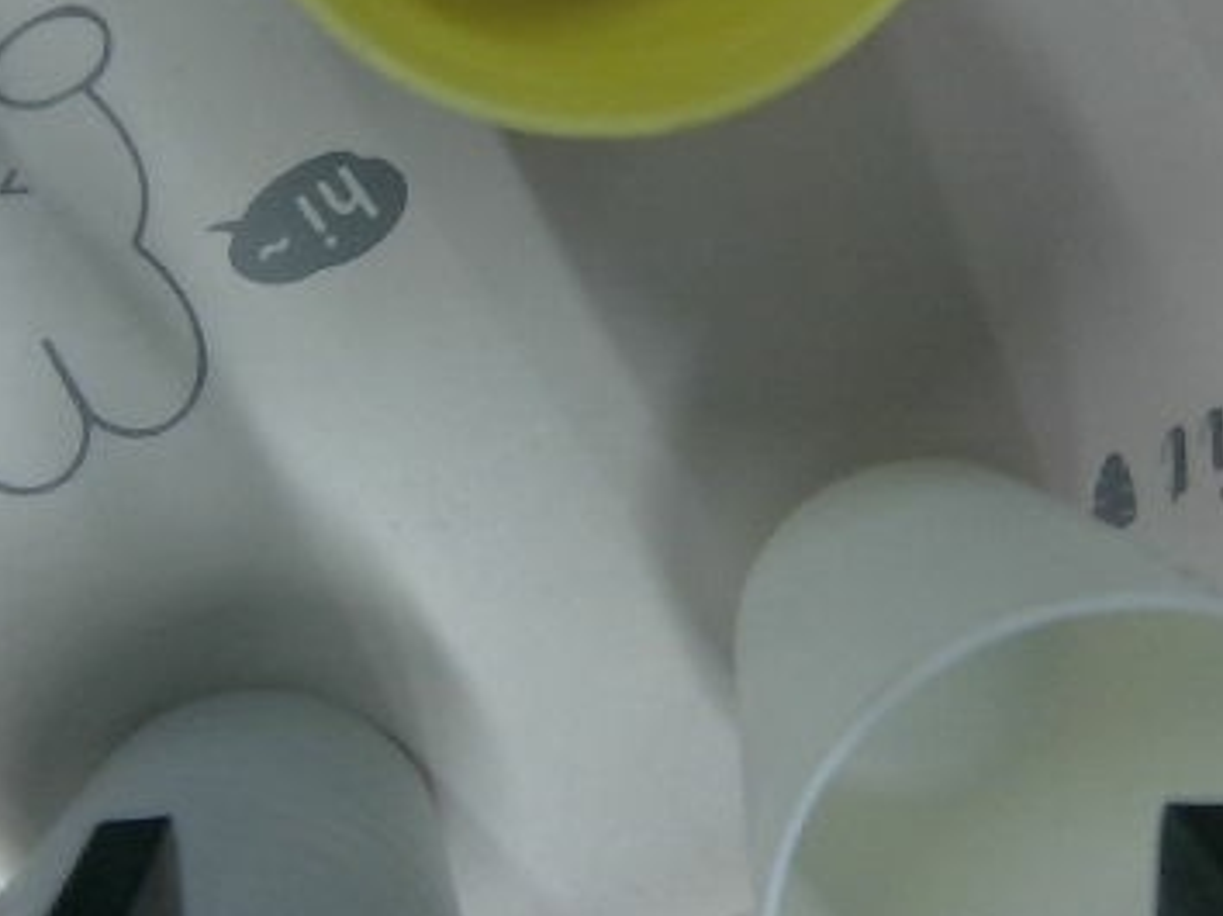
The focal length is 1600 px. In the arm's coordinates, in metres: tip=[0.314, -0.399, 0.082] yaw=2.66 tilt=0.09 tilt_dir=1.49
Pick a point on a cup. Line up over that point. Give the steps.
Cup: pixel (982, 682)
Going straight down, the gripper lands at: (595, 541)
Gap right in the picture ≈ 0.060 m
Gap up in the picture ≈ -0.024 m
Picture right, in the arm's axes = (cos(yaw), sin(yaw)) = (cos(2.66), sin(2.66)) = (-0.886, 0.463)
Picture up, in the arm's axes = (-sin(yaw), cos(yaw)) = (-0.463, -0.886)
Move = gap right × picture right + gap up × picture up = 0.060 × (-0.886, 0.463) + (-0.024) × (-0.463, -0.886) = (-0.042, 0.049) m
Target = tip + move = (0.314, -0.399) + (-0.042, 0.049) = (0.272, -0.350) m
Distance to move = √((-0.042)² + 0.049²) = 0.065 m
Lined up before moving (within 0.02 m)? 0.065 ≥ 0.02, so no
